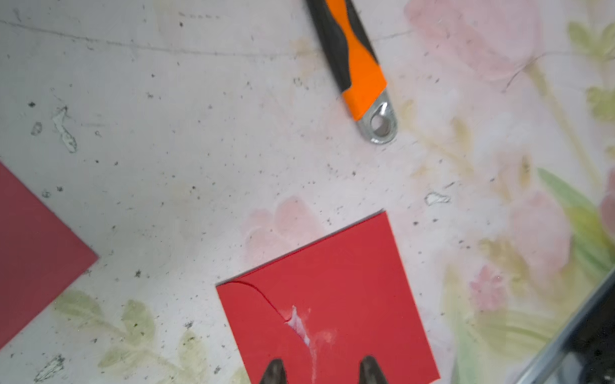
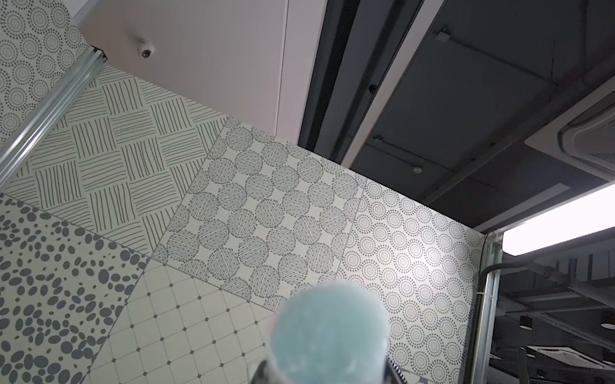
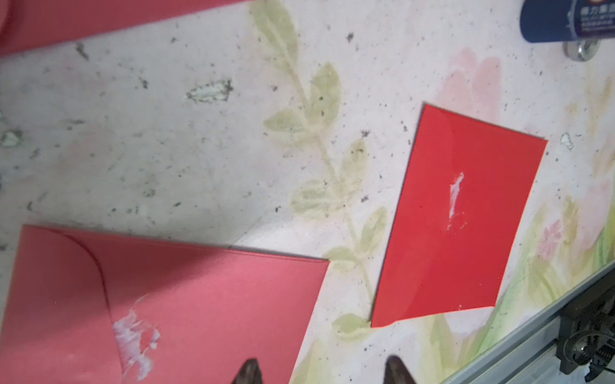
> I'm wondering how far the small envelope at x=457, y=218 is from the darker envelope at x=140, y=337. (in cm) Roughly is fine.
16
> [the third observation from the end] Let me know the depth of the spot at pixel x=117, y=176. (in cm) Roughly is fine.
18
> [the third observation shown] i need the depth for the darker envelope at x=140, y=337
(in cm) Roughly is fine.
13
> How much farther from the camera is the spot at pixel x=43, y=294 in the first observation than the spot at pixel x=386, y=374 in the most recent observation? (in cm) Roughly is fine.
8
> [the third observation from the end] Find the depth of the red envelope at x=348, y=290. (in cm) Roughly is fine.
21
